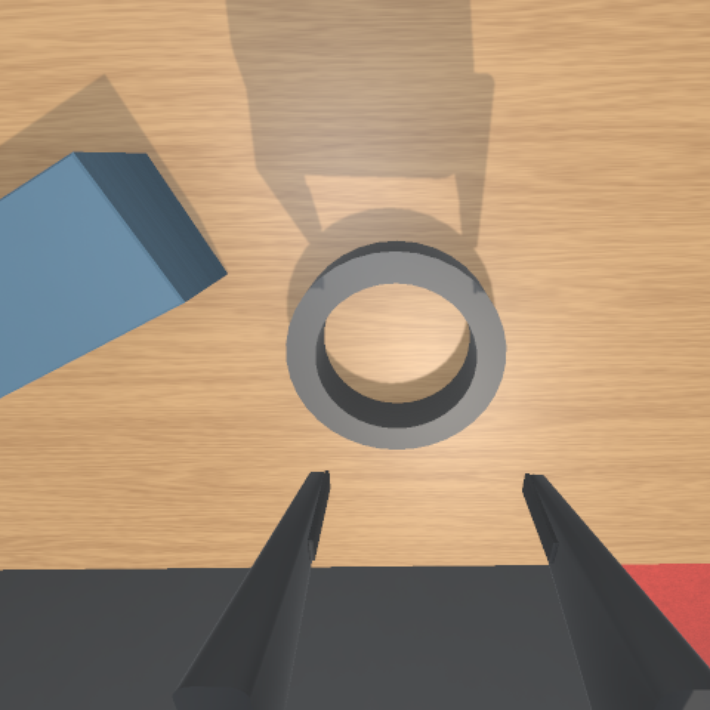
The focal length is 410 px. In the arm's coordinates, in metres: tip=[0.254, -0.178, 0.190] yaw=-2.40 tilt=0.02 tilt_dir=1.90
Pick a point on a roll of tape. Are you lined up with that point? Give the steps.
Roll of tape: pixel (394, 416)
Where the gripper would land: (417, 350)
Error right in the image ≈ -0.011 m
Error up in the image ≈ -0.033 m
Image right, in the arm's axes = (cos(yaw), sin(yaw)) = (cos(-2.40), sin(-2.40)) = (-0.737, -0.675)
Image up, in the arm's axes = (-sin(yaw), cos(yaw)) = (0.675, -0.737)
Move = error right · image right + error up · image up = -0.011 · (-0.737, -0.675) + (-0.033) · (0.675, -0.737) = (-0.014, 0.032) m
New position = tip + move = (0.254, -0.178) + (-0.014, 0.032) = (0.240, -0.146) m
Length of the move = √((-0.014)² + 0.032²) = 0.035 m
Lined up (within 0.02 m)? 0.035 ≥ 0.02, so no
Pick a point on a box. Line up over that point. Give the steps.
Box: pixel (61, 271)
Where the gripper would land: (417, 350)
Error right in the image ≈ -0.136 m
Error up in the image ≈ 0.051 m
Image right, in the arm's axes = (cos(yaw), sin(yaw)) = (cos(-2.40), sin(-2.40)) = (-0.737, -0.675)
Image up, in the arm's axes = (-sin(yaw), cos(yaw)) = (0.675, -0.737)
Move = error right · image right + error up · image up = -0.136 · (-0.737, -0.675) + 0.051 · (0.675, -0.737) = (0.135, 0.054) m
New position = tip + move = (0.254, -0.178) + (0.135, 0.054) = (0.389, -0.124) m
Length of the move = √(0.135² + 0.054²) = 0.145 m
Already lined up (within 0.02 m)? 0.145 ≥ 0.02, so no
